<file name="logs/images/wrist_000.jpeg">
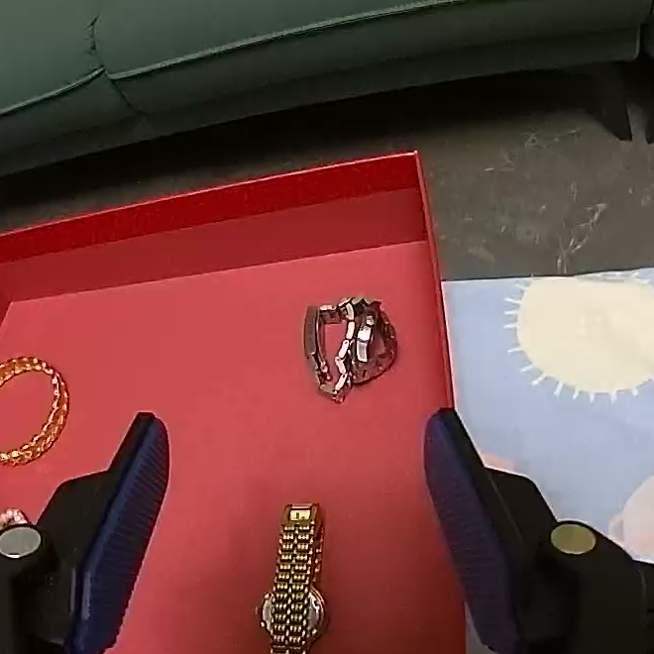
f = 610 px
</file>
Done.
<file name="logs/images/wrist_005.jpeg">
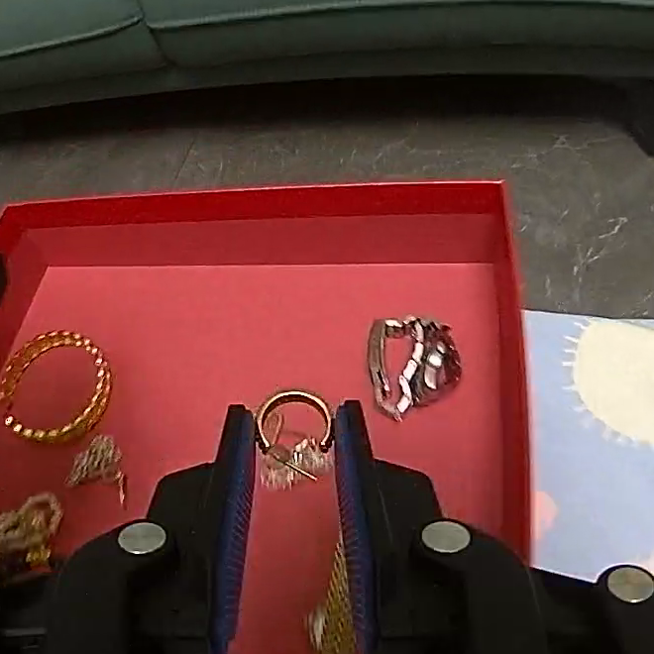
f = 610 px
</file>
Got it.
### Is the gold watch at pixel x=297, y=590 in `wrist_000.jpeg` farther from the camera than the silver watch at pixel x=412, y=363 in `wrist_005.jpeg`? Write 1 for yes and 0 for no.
0

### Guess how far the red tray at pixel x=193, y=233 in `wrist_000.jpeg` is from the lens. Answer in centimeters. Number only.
27.4

